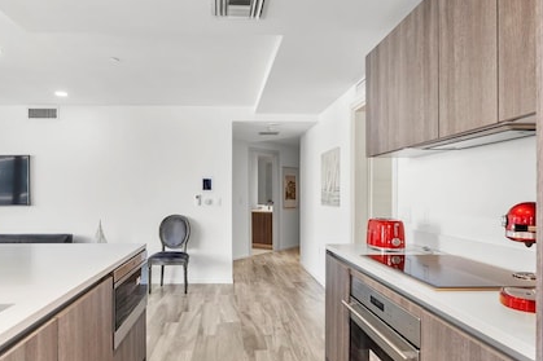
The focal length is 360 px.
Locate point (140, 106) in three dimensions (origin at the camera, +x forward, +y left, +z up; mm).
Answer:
(5103, 1904, 1063)

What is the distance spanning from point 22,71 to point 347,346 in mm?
3968

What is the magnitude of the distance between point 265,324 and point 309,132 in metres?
3.44

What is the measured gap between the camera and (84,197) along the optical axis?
16.4ft

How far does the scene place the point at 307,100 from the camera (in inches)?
178

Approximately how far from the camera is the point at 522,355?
3.20 feet

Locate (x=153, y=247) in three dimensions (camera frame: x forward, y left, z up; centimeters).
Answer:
(507, 171, -97)

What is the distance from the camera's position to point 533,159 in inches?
69.0

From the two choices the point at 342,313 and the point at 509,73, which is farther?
the point at 342,313

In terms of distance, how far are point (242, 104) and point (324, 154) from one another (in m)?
1.34

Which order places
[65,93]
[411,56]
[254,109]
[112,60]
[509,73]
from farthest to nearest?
[254,109] → [65,93] → [112,60] → [411,56] → [509,73]

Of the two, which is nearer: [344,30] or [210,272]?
[344,30]

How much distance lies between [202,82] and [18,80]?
2089 mm

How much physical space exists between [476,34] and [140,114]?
4.52 meters

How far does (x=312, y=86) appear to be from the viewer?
3912 millimetres

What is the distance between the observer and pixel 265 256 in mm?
7347

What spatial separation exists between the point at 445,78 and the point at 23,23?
8.06ft

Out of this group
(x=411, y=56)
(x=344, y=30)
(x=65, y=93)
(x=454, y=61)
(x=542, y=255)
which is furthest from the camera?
(x=65, y=93)

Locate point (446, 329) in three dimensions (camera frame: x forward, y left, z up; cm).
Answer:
(126, -57, -49)

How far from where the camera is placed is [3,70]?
11.6ft

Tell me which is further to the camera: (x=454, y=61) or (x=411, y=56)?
(x=411, y=56)

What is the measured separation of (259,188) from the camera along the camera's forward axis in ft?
29.2

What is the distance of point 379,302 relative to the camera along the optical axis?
5.80 ft
